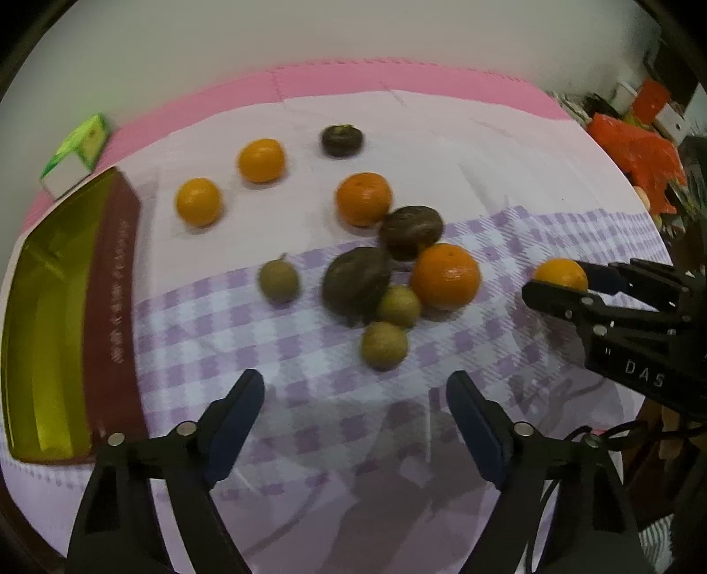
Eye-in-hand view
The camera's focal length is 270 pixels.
Q: What distance is there between the small green-brown fruit at column 384, row 345 and the pink mat at column 397, row 79? In centimetres, please.
A: 39.7 cm or so.
Q: What distance is there between pixel column 546, row 360 and pixel column 534, row 320? In centimetres, please.
A: 3.0 cm or so.
Q: What distance is there between pixel column 160, row 108 and pixel column 540, row 202? In centimetres, please.
A: 55.2 cm or so.
Q: What distance is there between pixel column 269, row 340 and pixel column 208, row 398? In centimetres, please.
A: 5.0 cm or so.
Q: Give the depth of pixel column 310, row 297 relative to the camera. In centimetres, please.
A: Its depth is about 15.9 cm.
